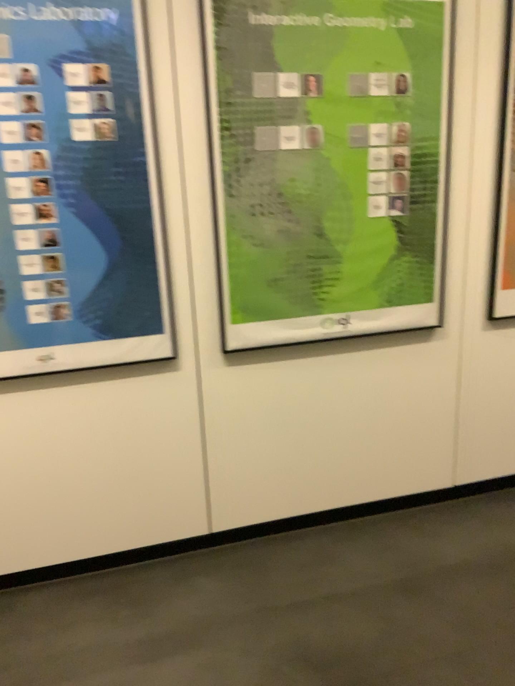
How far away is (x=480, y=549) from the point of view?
229cm

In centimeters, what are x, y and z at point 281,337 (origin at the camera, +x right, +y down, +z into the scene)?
(10, 1, 220)

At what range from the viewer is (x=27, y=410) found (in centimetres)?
203

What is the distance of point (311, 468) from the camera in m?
2.41

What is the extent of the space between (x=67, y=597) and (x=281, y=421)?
3.39 feet

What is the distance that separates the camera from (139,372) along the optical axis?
2.11m

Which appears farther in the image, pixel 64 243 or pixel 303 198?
pixel 303 198

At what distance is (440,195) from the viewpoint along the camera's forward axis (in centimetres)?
224

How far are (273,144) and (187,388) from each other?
0.94 m

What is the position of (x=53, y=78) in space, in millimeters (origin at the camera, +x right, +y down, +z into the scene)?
(-625, -796, 1771)

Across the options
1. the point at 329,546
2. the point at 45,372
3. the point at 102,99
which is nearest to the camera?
the point at 102,99

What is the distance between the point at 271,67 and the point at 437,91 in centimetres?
65

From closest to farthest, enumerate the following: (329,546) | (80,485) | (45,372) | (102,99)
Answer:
(102,99) < (45,372) < (80,485) < (329,546)

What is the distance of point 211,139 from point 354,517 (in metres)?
1.67

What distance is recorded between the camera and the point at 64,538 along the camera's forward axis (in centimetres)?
219

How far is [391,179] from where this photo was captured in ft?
7.06

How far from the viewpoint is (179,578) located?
218cm

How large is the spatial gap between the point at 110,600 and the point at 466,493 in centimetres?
164

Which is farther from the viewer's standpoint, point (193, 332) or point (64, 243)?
point (193, 332)

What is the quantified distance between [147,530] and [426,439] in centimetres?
125

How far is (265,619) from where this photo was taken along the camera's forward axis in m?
1.97

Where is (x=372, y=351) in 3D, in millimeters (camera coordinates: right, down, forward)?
(477, 64, 2350)

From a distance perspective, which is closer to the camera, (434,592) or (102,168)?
(102,168)
